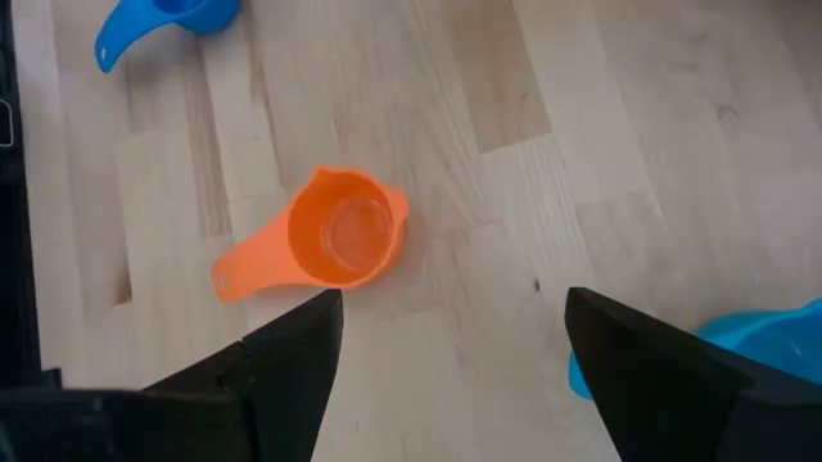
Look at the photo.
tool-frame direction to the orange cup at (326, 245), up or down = down
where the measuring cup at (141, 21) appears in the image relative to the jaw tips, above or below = above
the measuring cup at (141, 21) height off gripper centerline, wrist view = up: 96 millimeters
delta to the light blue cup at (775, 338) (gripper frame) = right: 181 millimeters, down: 73 millimeters, forward: 90 millimeters
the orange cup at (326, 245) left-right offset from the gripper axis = left: 70 millimeters
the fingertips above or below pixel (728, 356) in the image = above
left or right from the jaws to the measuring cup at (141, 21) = left
